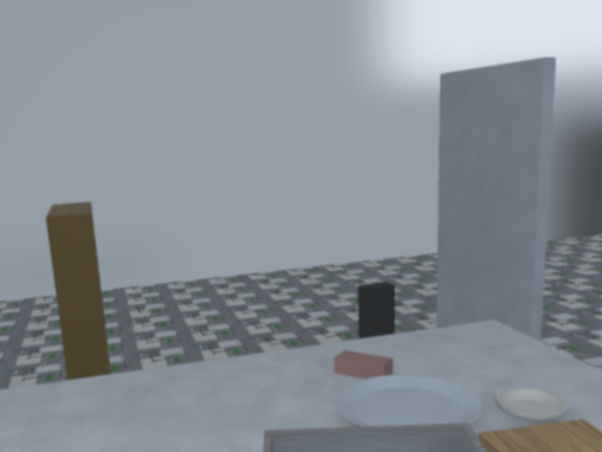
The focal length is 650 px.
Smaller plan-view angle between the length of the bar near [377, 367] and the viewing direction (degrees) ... 59 deg
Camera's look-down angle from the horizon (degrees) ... 9 deg
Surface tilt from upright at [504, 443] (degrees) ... 90 deg
